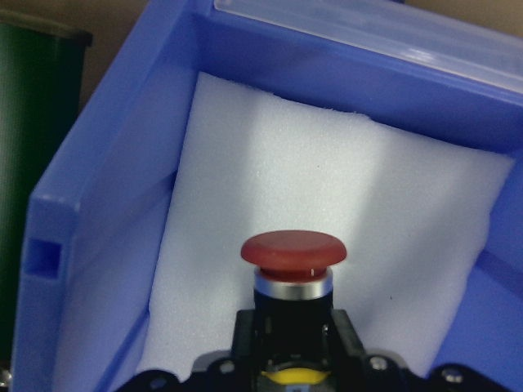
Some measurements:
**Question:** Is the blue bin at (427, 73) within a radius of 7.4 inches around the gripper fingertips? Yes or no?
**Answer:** Yes.

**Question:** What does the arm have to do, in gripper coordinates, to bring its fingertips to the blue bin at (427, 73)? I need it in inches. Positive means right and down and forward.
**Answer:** (2.2, -4.3, 0.4)

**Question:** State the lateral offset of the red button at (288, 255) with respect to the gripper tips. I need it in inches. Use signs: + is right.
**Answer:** -0.1

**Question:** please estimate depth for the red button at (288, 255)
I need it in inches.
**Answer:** 5.5

